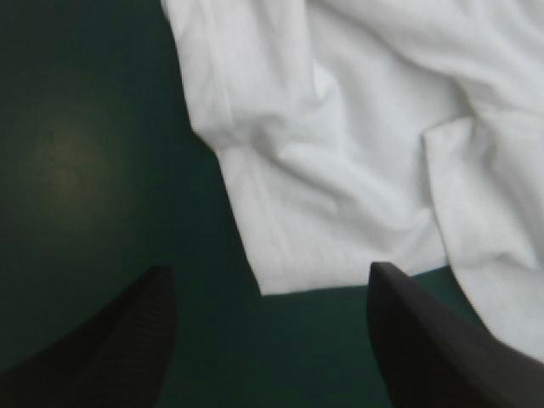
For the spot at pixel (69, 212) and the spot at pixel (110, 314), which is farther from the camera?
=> The spot at pixel (69, 212) sits farther back.
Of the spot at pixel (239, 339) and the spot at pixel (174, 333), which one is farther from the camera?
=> The spot at pixel (239, 339) is more distant.
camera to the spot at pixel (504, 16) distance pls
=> Maybe 208 mm.
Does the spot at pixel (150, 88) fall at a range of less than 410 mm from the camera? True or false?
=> True.
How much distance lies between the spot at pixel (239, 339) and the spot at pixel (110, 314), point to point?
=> The distance is about 166 mm.
